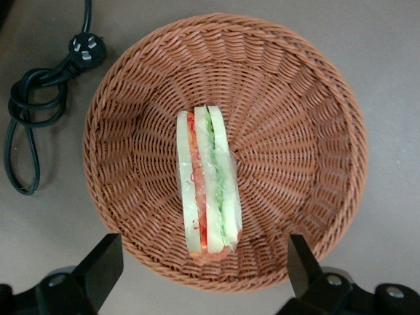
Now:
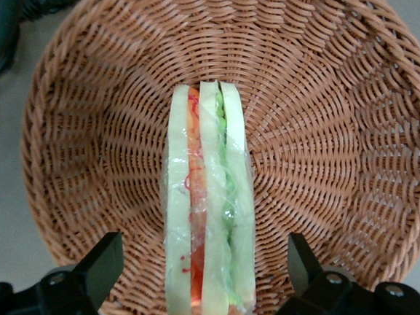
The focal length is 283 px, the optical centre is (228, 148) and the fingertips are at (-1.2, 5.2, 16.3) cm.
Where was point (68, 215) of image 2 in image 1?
[119, 208]
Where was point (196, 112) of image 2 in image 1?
[194, 130]
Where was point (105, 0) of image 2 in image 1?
[125, 66]
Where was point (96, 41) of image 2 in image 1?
[122, 91]
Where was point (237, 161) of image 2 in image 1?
[223, 159]
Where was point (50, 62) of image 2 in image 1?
[95, 110]
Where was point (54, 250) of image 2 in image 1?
[115, 232]
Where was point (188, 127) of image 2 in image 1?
[189, 141]
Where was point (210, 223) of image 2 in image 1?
[208, 200]
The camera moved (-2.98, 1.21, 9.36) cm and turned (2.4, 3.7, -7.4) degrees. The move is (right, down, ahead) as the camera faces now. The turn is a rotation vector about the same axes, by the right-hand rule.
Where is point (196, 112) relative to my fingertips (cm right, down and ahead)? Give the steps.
Same point in image 1: (194, 130)
Lens distortion: small
Without the rotation = (194, 130) rotated by (-2.4, -3.7, 7.4) degrees = (177, 136)
Disparity in y = 136 - 112 = 24 px
Pixels from centre = 136 - 148 = -12 px
Depth = (focal length · move down - pixels from centre · move ahead) / disparity = (283 · 1.21 - (-12) · 9.36) / 24 = (342.43 - (-112.32)) / 24 = 454.75 / 24 = 18.9 cm
Right of the camera = (x - centre x) · depth / focal length = (196 - 228) · 18.9 / 283 = -2.1 cm
Down from the camera = (y - centre y) · depth / focal length = (112 - 148) · 18.9 / 283 = -2.4 cm
Offset = (right, down, depth) - fingertips = (-2.1, -2.4, 18.9) - (-1.2, 5.2, 16.3) = (-0.9, -7.6, 2.6) cm
If I closed now, would that point be between the fingertips? no
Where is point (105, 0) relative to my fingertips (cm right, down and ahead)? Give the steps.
Same point in image 1: (125, 66)
Lens distortion: small
Without the rotation = (125, 66) rotated by (-2.4, -3.7, 7.4) degrees = (116, 63)
Disparity in y = 63 - 0 = 63 px
Pixels from centre = 63 - 148 = -85 px
Depth = (focal length · move down - pixels from centre · move ahead) / disparity = (283 · 1.21 - (-85) · 9.36) / 63 = (342.43 - (-795.6)) / 63 = 1138.03 / 63 = 18.1 cm
Right of the camera = (x - centre x) · depth / focal length = (105 - 228) · 18.1 / 283 = -7.9 cm
Down from the camera = (y - centre y) · depth / focal length = (0 - 148) · 18.1 / 283 = -9.5 cm
Offset = (right, down, depth) - fingertips = (-7.9, -9.5, 18.1) - (-1.2, 5.2, 16.3) = (-6.7, -14.7, 1.8) cm
If I closed now, would that point be between the fingertips? no
